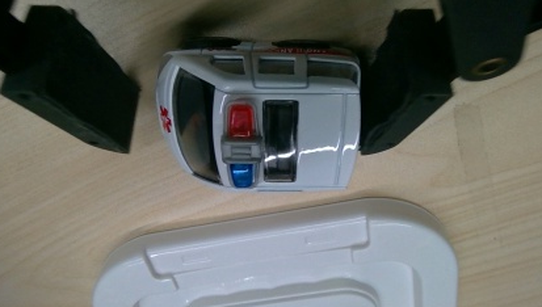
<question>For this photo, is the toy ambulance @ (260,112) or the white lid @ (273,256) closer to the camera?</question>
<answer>the toy ambulance</answer>
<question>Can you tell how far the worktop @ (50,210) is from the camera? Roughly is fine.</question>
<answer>approx. 5 inches</answer>
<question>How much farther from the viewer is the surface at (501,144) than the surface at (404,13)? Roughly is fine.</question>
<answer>approx. 2 inches</answer>
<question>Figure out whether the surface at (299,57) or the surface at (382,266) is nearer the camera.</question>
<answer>the surface at (299,57)</answer>
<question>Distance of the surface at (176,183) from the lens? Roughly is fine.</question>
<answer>approx. 5 inches</answer>
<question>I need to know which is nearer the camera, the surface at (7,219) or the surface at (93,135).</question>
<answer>the surface at (93,135)</answer>
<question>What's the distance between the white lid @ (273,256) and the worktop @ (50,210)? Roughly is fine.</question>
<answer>approx. 4 inches</answer>
